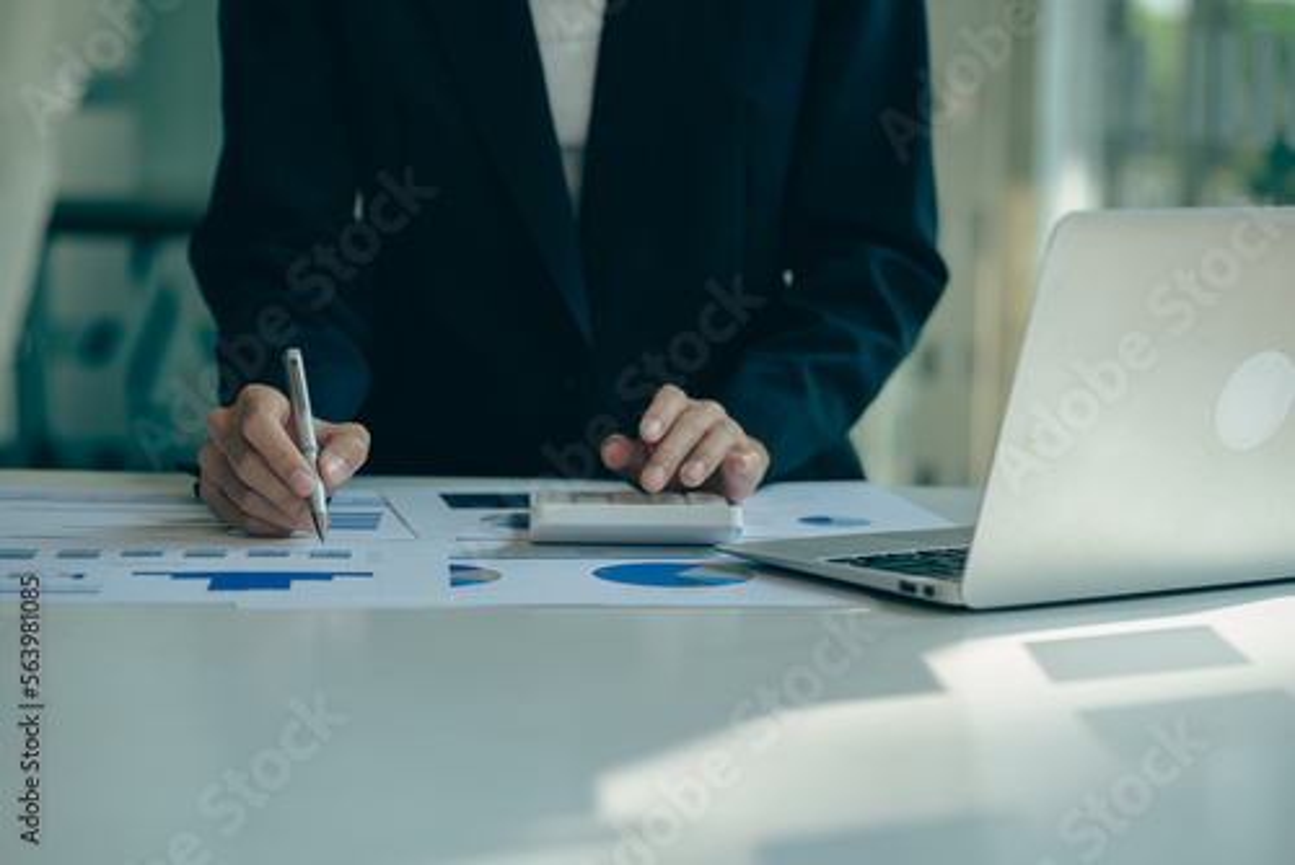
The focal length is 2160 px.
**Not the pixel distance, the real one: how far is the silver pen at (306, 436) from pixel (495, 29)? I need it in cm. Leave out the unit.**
48.7

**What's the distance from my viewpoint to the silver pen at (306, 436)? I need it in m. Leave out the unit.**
1.361

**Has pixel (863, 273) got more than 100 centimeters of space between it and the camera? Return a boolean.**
True

